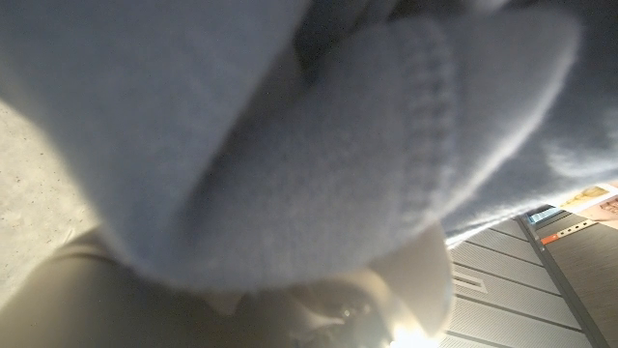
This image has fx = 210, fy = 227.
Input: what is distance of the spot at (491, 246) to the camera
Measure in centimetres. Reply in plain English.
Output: The spot at (491, 246) is at a depth of 158.3 cm.
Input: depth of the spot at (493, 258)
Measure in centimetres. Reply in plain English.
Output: The camera sees the spot at (493, 258) at a depth of 152.0 cm.
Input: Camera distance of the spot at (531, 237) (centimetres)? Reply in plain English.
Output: Along the camera's viewing axis, the spot at (531, 237) is 175.4 cm out.
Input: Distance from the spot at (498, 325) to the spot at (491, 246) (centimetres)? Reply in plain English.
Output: The real-world distance between the spot at (491, 246) and the spot at (498, 325) is approximately 52.9 cm.
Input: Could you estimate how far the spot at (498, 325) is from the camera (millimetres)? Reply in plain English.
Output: The spot at (498, 325) appears at a camera distance of 1255 mm.
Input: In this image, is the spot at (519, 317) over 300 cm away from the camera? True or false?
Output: false
